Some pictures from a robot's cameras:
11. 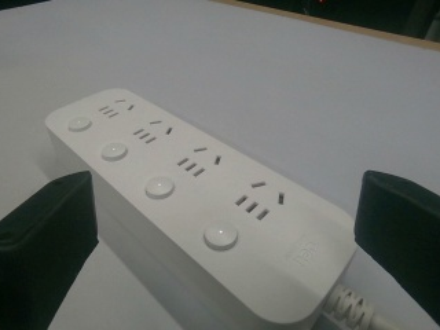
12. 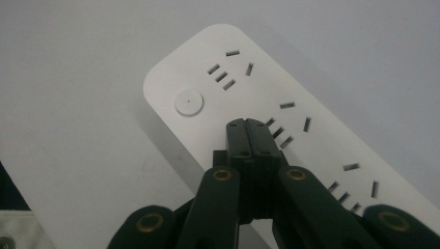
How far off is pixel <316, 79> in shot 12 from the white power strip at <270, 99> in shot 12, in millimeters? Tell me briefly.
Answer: About 58 millimetres apart.
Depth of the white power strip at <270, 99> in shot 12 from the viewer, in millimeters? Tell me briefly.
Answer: About 116 millimetres.
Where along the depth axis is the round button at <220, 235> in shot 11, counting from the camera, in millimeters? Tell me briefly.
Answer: About 131 millimetres.
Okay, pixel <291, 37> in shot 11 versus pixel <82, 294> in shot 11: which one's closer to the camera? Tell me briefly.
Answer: Pixel <82, 294> in shot 11, I think.
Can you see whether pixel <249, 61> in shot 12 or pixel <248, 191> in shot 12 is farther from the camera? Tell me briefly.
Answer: Probably pixel <249, 61> in shot 12.
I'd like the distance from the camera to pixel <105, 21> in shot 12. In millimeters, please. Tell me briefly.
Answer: Looks like 173 millimetres.
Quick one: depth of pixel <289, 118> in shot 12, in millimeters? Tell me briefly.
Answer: 113 millimetres, roughly.
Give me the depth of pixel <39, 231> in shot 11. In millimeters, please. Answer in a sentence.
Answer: I'd say 60 millimetres.
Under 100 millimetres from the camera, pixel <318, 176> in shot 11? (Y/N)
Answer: N
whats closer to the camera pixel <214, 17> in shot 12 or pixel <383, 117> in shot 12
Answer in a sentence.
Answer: Pixel <383, 117> in shot 12 is nearer the lens.
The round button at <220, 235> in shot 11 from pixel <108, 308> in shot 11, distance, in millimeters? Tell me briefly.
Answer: Straight line: 65 millimetres.
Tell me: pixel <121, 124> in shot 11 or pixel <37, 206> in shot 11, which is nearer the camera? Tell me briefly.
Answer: Pixel <37, 206> in shot 11, by the look of it.
